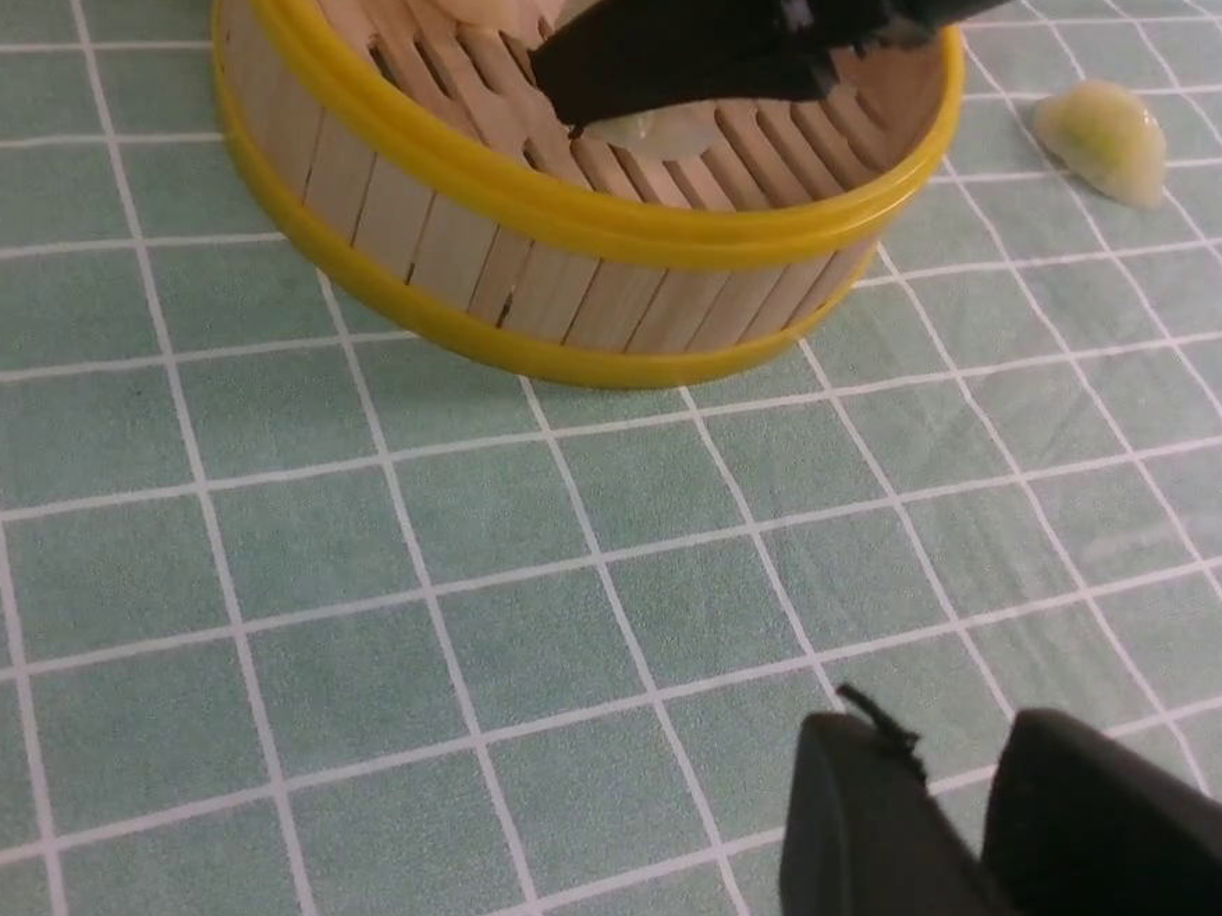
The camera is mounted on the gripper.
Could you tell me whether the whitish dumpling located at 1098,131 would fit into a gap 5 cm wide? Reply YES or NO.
YES
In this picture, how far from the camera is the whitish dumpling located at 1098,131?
In this image, the depth of the whitish dumpling located at 1098,131 is roughly 47.2 cm.
